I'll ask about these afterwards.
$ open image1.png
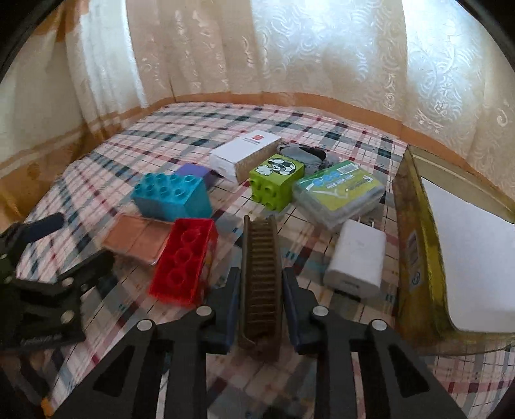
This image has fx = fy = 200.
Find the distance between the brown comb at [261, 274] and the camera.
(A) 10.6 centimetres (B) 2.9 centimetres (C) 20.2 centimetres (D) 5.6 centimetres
A
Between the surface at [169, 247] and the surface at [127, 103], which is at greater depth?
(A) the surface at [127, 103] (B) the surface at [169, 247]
A
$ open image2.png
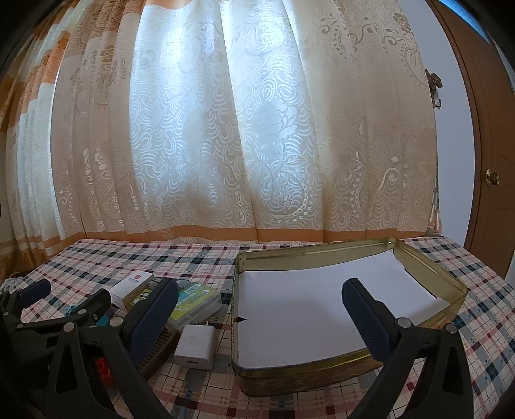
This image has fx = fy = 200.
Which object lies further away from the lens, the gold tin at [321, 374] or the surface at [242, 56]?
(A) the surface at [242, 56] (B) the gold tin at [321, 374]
A
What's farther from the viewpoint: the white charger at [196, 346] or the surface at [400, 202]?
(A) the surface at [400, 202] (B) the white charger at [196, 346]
A
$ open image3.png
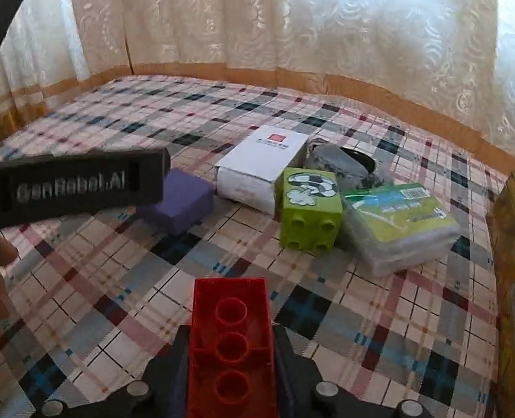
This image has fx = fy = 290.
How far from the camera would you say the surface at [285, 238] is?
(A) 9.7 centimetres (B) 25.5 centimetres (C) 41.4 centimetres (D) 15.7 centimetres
D
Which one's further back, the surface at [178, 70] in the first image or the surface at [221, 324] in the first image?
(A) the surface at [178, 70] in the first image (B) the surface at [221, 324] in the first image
A
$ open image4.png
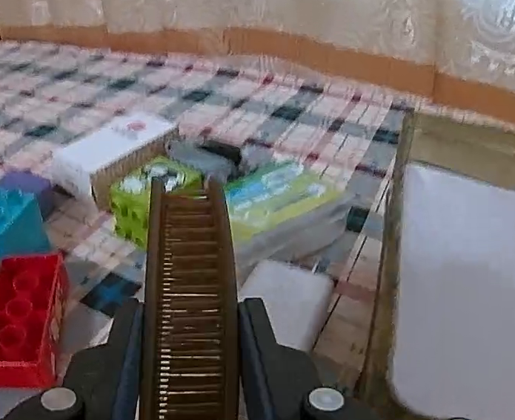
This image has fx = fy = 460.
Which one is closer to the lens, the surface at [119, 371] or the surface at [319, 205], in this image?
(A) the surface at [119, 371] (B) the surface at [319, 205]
A
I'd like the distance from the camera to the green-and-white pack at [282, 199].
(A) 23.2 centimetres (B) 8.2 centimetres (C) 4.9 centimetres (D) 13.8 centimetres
A
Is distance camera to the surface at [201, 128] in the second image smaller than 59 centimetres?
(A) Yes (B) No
A
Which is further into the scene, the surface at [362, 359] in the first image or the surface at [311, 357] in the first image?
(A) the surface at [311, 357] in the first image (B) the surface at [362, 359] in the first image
A
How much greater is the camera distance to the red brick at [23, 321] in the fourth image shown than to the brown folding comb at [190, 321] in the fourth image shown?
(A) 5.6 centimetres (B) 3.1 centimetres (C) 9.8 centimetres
A
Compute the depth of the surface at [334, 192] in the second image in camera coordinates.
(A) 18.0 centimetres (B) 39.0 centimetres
B
